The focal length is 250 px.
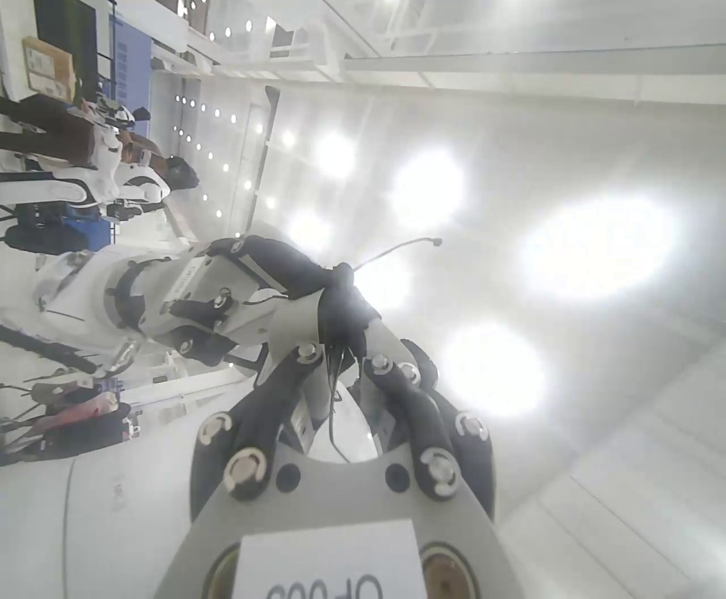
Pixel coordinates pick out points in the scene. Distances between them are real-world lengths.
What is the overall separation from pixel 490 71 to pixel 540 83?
2.338 ft

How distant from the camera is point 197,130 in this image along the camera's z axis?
240.38 inches

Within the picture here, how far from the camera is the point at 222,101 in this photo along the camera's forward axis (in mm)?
5758

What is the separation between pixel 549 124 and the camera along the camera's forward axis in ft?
11.500

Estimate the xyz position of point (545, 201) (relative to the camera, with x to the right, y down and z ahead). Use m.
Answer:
(2.748, -1.352, 3.544)

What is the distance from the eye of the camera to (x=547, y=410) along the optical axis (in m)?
3.746

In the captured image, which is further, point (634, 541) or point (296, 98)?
point (296, 98)

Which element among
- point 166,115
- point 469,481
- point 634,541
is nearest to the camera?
point 469,481

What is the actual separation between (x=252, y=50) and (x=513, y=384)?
7.903 meters

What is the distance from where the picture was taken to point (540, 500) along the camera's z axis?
388.9cm

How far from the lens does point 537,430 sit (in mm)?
3801

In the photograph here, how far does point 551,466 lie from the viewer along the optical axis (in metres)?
3.764

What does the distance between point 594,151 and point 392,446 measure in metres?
4.954

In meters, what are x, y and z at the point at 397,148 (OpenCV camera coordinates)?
(0.833, -2.548, 4.334)

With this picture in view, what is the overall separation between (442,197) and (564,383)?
3.292 metres

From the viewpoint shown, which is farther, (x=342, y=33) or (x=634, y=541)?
(x=342, y=33)

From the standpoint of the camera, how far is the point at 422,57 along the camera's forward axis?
4.085 meters

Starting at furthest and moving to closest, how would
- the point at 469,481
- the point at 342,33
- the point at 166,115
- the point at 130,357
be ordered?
the point at 166,115
the point at 342,33
the point at 130,357
the point at 469,481

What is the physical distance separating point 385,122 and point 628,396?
5468 mm

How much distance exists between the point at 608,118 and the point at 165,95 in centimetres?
798.8

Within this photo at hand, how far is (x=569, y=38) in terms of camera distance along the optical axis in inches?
132.77

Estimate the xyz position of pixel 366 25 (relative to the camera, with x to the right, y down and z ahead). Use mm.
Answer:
(303, -4730, 4393)
